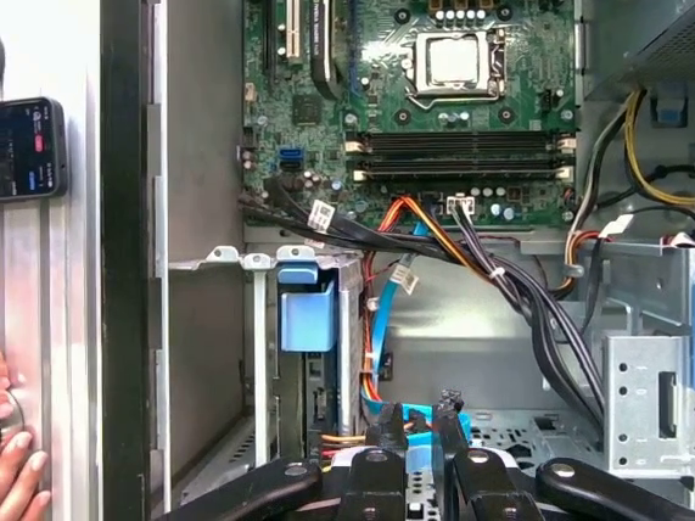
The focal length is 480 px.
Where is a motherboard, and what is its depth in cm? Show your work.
Position in the image: (409, 59)
Endpoints: (245, 82), (573, 82)
Size in the image = 573 − 245 = 328 px
Physical size ≈ 24.4 cm
Distance from the camera = focal length × physical size / size in the image = 480 × 24.4 / 328 = 35.7 cm
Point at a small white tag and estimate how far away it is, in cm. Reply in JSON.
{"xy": [323, 213], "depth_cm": 28.6}
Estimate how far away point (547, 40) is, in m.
0.349
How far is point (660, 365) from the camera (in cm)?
20.3
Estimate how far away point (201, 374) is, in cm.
29.3
